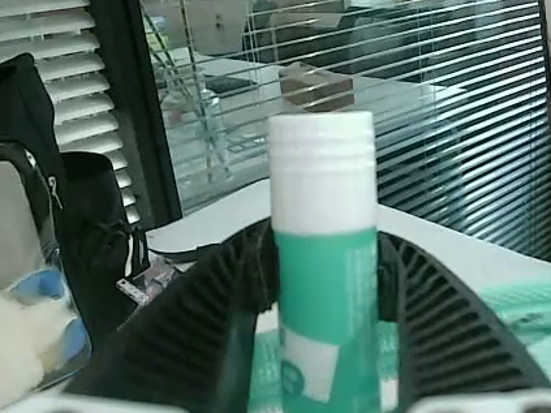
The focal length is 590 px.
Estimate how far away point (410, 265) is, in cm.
11.7
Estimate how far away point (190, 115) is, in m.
0.706
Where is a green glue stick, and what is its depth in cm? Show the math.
Location: (322, 153)
Edge pixels: (280, 276), (375, 272)
Apparent size = sqrt((375 - 280)**2 + (276 - 272)**2) = 95 px
Physical size ~ 2.0 cm
Distance from the camera = focal length * physical size / apparent size = 590 * 2.0 / 95 = 12.4 cm
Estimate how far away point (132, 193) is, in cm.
67.1
